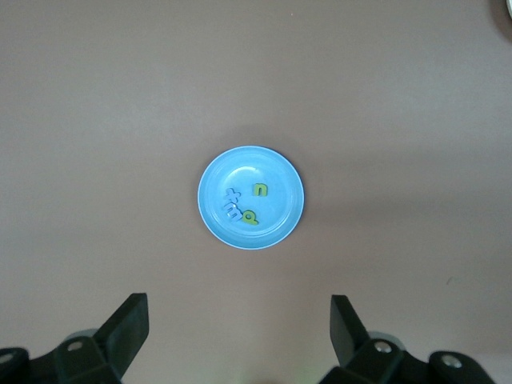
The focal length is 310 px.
In the gripper's forward direction, the gap from the tips to the blue plate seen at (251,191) measures 440 mm.
To aim directly at the blue plate, the end effector must shift, in its own camera frame, up.
